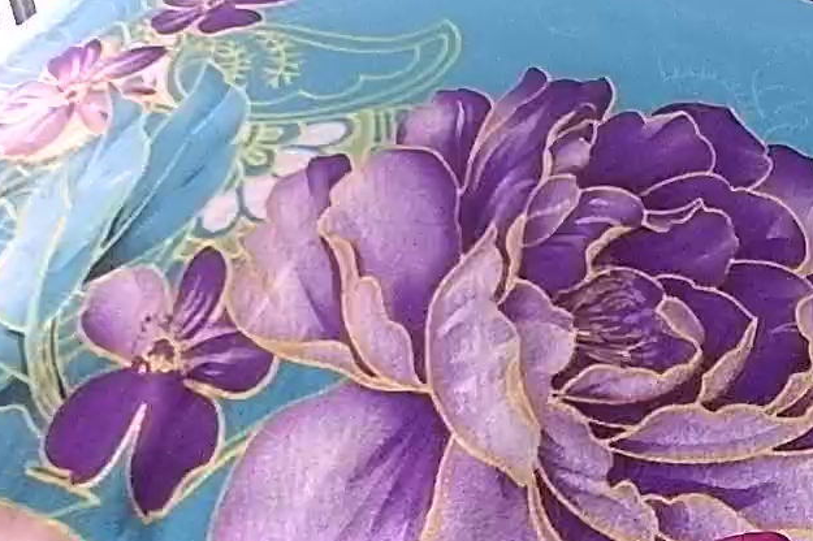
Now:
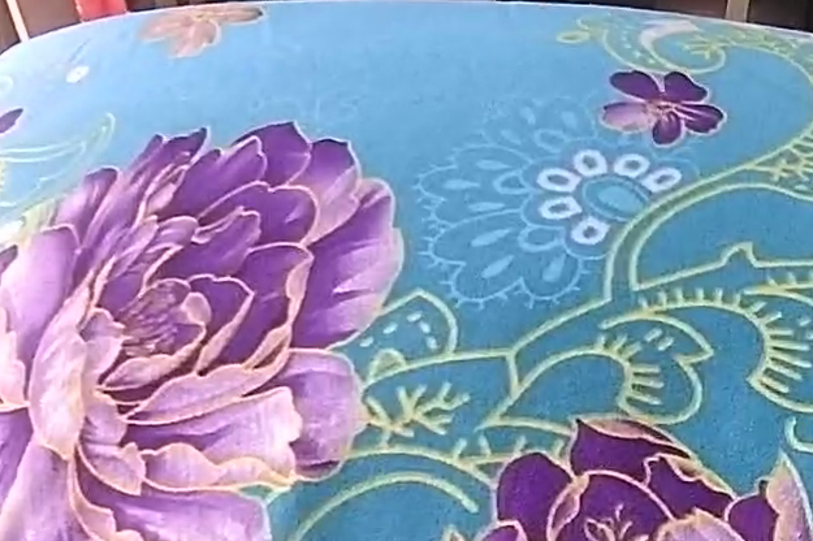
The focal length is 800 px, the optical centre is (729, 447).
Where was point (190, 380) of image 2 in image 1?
[694, 412]
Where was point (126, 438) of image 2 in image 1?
[616, 473]
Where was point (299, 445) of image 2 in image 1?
out of view
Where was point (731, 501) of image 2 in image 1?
out of view
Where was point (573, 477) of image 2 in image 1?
out of view
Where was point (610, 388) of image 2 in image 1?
out of view
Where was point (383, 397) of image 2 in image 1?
out of view
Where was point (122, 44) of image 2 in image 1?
out of view
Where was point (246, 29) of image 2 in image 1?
out of view
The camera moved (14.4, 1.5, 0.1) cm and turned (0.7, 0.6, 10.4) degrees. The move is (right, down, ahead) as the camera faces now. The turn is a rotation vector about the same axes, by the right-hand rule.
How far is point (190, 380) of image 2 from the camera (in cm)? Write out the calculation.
In image 1: (694, 412)
Lens distortion: too large to triangulate
Depth by eye ≈ 19.1 cm
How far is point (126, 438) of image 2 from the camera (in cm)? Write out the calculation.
In image 1: (616, 473)
Lens distortion: too large to triangulate
Depth by eye ≈ 17.7 cm
